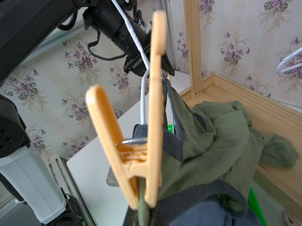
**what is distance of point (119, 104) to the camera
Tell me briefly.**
Somewhere near 79.6 cm.

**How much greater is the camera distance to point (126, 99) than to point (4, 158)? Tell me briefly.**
That's about 58.6 cm.

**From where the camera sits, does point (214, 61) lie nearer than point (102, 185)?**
No

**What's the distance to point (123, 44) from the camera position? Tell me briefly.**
About 31.1 cm from the camera.

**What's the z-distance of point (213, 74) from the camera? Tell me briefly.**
Approximately 71.8 cm.

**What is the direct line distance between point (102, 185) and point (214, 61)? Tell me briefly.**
I get 67.7 cm.

